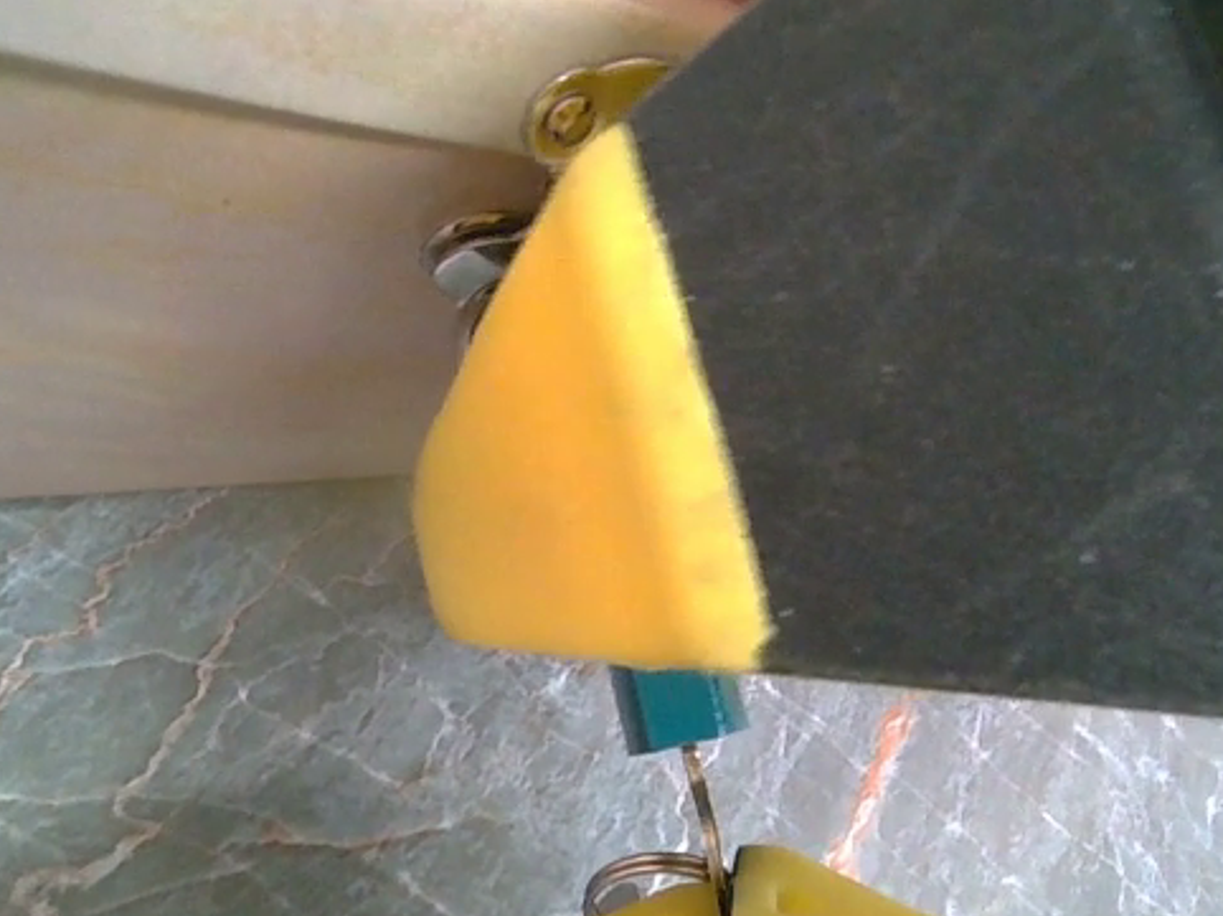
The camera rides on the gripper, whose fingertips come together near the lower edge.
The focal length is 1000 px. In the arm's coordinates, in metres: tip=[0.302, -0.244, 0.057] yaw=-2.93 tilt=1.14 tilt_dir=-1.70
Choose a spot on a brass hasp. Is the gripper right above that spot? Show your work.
Brass hasp: at (582, 110)
Spot straight below the gripper: (728, 909)
Gap right in the picture: about -0.038 m
Gap up in the picture: about 0.050 m
Picture right, in the arm's axes = (cos(yaw), sin(yaw)) = (cos(-2.93), sin(-2.93)) = (-0.978, -0.210)
Picture up, in the arm's axes = (-sin(yaw), cos(yaw)) = (0.210, -0.978)
Move = gap right * picture right + gap up * picture up = -0.038 * (-0.978, -0.210) + 0.050 * (0.210, -0.978) = (0.048, -0.041) m
Target = tip + move = (0.302, -0.244) + (0.048, -0.041) = (0.350, -0.285) m
Length of the move = sqrt(0.048^2 + (-0.041)^2) = 0.063 m
Lined up (within 0.02 m)? 0.063 >= 0.02, so no
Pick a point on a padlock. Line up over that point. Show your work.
Padlock: at (681, 706)
Spot straight below the gripper: (728, 909)
Gap right in the picture: about -0.015 m
Gap up in the picture: about 0.011 m
Picture right, in the arm's axes = (cos(yaw), sin(yaw)) = (cos(-2.93), sin(-2.93)) = (-0.978, -0.210)
Picture up, in the arm's axes = (-sin(yaw), cos(yaw)) = (0.210, -0.978)
Move = gap right * picture right + gap up * picture up = -0.015 * (-0.978, -0.210) + 0.011 * (0.210, -0.978) = (0.017, -0.008) m
Target = tip + move = (0.302, -0.244) + (0.017, -0.008) = (0.319, -0.252) m
Length of the move = sqrt(0.017^2 + (-0.008)^2) = 0.019 m
Lined up already (within 0.02 m)? 0.019 < 0.02, so yes
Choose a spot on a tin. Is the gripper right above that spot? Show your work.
Tin: at (171, 310)
Spot straight below the gripper: (728, 909)
Gap right in the picture: about -0.061 m
Gap up in the picture: about 0.045 m
Picture right, in the arm's axes = (cos(yaw), sin(yaw)) = (cos(-2.93), sin(-2.93)) = (-0.978, -0.210)
Picture up, in the arm's axes = (-sin(yaw), cos(yaw)) = (0.210, -0.978)
Move = gap right * picture right + gap up * picture up = -0.061 * (-0.978, -0.210) + 0.045 * (0.210, -0.978) = (0.069, -0.031) m
Target = tip + move = (0.302, -0.244) + (0.069, -0.031) = (0.371, -0.275) m
Length of the move = sqrt(0.069^2 + (-0.031)^2) = 0.076 m
Lined up (within 0.02 m)? 0.076 >= 0.02, so no
